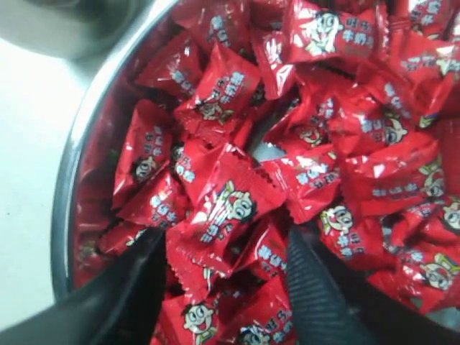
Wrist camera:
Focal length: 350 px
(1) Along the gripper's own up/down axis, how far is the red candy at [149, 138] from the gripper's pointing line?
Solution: 27 mm up.
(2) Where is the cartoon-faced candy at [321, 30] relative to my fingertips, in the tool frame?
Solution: 35 mm right, 70 mm up, 37 mm forward.
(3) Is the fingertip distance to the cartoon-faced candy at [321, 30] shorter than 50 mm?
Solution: No.
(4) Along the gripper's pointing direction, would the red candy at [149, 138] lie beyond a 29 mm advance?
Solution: Yes.
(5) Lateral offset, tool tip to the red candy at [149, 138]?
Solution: 33 mm left.
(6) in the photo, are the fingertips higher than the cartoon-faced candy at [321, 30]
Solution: No.
